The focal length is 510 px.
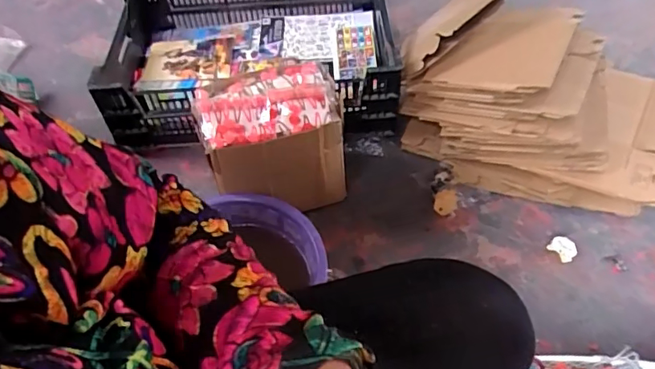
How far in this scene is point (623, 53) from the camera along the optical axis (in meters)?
1.209

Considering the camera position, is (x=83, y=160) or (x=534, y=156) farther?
(x=534, y=156)

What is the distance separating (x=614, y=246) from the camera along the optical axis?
36.45 inches

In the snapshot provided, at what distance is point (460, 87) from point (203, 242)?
0.751m

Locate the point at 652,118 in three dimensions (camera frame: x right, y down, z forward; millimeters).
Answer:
(645, -131, 1010)

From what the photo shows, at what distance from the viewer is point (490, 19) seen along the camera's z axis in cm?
98.1

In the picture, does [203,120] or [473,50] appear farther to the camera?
[473,50]

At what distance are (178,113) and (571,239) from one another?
79.0cm

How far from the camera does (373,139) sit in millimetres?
1080

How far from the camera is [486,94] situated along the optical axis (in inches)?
36.23

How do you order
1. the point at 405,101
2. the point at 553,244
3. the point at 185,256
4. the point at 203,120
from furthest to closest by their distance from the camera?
the point at 405,101
the point at 553,244
the point at 203,120
the point at 185,256

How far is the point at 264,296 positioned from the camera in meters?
0.272

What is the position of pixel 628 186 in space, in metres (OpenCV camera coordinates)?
(0.540, 0.004, 0.914)

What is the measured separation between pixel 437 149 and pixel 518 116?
188 mm

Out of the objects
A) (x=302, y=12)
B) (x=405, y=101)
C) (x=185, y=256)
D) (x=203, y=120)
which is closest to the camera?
(x=185, y=256)

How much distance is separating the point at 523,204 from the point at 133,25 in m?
1.035

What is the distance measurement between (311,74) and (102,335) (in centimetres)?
71.6

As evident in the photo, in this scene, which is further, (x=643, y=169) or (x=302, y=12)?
(x=302, y=12)

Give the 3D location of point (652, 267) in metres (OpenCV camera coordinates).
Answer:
(0.575, 0.147, 0.903)

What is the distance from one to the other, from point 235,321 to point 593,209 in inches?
35.15

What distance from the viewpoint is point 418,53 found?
1.003 metres

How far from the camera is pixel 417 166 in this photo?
1023 millimetres

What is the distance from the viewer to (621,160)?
3.064 ft
